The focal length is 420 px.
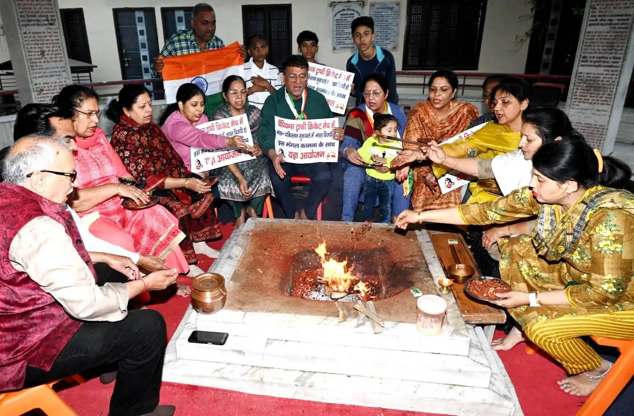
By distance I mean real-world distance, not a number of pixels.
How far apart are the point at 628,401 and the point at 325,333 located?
227 centimetres

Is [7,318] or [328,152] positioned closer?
[7,318]

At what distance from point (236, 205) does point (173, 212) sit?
106 centimetres

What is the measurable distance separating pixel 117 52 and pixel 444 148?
32.6ft

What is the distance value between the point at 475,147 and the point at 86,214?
3.74 m

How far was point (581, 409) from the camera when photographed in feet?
8.91

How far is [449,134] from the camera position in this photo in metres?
4.86

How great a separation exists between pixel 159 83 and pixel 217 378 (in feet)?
31.2

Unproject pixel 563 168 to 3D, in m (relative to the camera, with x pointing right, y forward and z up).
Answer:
(1.53, 2.62, 0.24)

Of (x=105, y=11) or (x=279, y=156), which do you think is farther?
(x=105, y=11)

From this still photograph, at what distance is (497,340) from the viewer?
353cm

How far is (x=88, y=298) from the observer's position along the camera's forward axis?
7.11 ft

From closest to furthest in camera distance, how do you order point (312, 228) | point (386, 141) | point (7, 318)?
point (7, 318), point (312, 228), point (386, 141)

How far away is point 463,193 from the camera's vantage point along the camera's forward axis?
5348mm

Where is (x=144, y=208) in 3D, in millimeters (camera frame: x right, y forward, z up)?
(-1553, 3783, 0)

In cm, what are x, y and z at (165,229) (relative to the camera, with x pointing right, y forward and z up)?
(-144, 399, -20)

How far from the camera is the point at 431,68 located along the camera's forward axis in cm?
1031

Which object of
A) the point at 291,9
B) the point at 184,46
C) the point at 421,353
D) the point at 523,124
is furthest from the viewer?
the point at 291,9

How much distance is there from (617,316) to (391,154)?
8.99ft

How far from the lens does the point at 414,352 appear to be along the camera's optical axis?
281 centimetres

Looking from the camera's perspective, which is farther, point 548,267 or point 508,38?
point 508,38

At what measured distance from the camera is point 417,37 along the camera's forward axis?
10.0 metres

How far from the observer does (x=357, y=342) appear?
2.83 m
